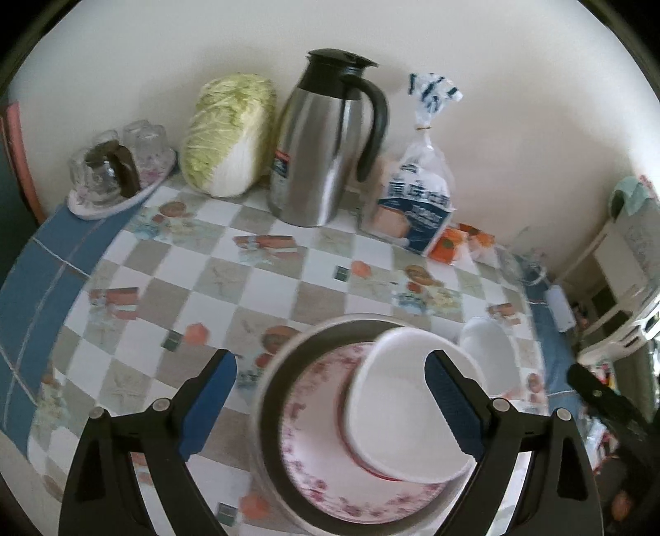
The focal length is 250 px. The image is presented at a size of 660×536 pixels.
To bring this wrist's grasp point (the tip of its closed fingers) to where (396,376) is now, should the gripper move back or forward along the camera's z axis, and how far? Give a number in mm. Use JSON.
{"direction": "forward", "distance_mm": 65}

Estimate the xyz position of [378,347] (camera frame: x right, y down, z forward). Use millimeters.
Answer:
(33, 44, 166)

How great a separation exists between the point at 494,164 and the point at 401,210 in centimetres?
26.6

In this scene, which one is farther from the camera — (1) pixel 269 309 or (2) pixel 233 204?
(2) pixel 233 204

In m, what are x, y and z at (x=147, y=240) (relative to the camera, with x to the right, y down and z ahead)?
(-0.280, -0.066, 0.314)

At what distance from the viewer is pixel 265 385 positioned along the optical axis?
195mm

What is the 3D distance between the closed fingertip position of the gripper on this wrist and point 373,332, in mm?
136

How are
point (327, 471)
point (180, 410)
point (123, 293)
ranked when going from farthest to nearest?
1. point (123, 293)
2. point (327, 471)
3. point (180, 410)

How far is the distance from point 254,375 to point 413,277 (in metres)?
0.28

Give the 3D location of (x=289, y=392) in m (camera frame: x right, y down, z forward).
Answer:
(-0.033, 0.094, 0.201)

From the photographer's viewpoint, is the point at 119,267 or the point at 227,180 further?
the point at 227,180

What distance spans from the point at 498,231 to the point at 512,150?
0.712 feet

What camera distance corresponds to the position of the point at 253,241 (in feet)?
1.18

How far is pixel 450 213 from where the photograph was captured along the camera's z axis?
1.116 ft

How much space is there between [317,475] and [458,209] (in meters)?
0.56

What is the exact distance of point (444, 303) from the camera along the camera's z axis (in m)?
0.38

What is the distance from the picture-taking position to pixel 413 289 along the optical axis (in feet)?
1.24

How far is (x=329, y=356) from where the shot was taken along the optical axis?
230mm

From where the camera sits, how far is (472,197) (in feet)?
1.54

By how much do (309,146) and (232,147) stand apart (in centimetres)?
11.1

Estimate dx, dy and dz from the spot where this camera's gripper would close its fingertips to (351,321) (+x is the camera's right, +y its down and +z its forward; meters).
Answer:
(0.023, 0.004, 0.122)

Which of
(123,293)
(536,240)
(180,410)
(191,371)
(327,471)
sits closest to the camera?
(180,410)

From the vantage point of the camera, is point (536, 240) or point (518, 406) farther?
point (536, 240)

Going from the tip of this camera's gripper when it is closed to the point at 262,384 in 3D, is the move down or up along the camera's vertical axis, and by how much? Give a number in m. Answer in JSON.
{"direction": "down", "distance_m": 0.050}

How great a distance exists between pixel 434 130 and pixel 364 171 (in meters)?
0.22

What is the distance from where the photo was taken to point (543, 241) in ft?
1.63

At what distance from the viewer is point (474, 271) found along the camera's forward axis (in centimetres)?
44.6
